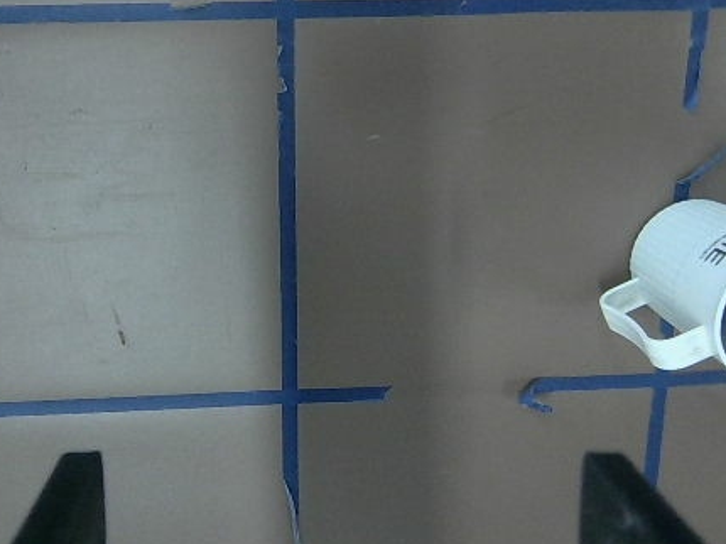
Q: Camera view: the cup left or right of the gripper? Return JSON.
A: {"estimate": "right"}
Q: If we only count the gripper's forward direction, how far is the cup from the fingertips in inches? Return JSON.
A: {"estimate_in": 9.3}
